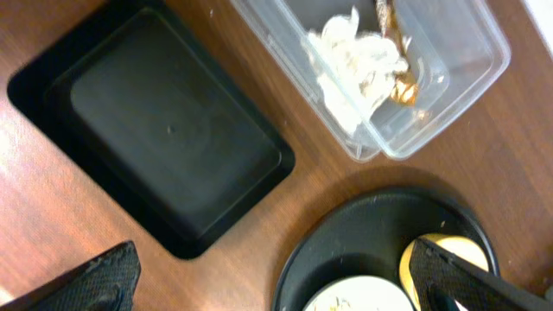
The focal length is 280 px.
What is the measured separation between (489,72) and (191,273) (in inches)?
17.13

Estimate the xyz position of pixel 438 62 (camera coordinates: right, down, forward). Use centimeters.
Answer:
(22.8, -13.3, 39.5)

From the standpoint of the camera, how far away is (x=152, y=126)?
1.125ft

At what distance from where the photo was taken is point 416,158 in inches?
16.29

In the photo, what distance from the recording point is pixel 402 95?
37.2 cm

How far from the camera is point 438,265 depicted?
7.9cm

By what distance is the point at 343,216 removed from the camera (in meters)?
0.393

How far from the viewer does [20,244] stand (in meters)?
0.326

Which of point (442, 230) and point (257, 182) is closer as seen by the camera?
point (257, 182)

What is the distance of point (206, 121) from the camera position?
0.354m

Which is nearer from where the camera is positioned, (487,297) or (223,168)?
(487,297)

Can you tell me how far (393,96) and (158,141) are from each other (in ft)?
1.019

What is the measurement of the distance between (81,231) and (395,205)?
41.5 cm

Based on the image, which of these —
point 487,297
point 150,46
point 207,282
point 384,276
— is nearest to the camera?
point 487,297

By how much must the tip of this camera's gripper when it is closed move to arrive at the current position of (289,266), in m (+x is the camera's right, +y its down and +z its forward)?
(0.018, 0.117, 0.287)

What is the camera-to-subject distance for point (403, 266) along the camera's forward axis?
1.341ft

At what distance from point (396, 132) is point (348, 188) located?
0.344ft

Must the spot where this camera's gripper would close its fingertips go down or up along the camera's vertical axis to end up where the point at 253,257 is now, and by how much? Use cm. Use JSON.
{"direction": "down", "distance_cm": 10.3}

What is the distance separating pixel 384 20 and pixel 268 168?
0.243m

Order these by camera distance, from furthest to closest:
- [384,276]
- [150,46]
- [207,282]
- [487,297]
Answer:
[384,276], [207,282], [150,46], [487,297]

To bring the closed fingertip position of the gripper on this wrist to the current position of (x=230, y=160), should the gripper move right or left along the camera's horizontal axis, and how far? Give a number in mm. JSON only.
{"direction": "left", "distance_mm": 60}

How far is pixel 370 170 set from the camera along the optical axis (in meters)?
0.401

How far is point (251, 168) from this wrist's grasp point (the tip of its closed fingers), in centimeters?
27.7

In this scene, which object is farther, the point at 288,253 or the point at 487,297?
the point at 288,253

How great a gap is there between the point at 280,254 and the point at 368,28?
1.079 feet

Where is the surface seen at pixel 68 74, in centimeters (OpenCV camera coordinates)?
(-24.2, -9.5, 32.2)

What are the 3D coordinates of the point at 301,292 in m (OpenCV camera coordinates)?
(0.034, 0.190, 0.391)
